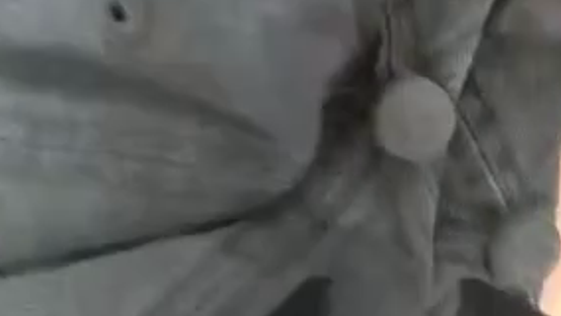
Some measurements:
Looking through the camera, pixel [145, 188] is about 0.121 meters away.
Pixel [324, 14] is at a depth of 0.121 meters.
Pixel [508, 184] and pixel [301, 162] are 0.048 meters apart.
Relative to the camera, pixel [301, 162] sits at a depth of 0.129 meters.
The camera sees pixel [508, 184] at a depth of 0.138 meters.
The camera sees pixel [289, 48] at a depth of 0.122 meters.
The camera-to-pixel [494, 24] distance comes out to 0.137 meters.
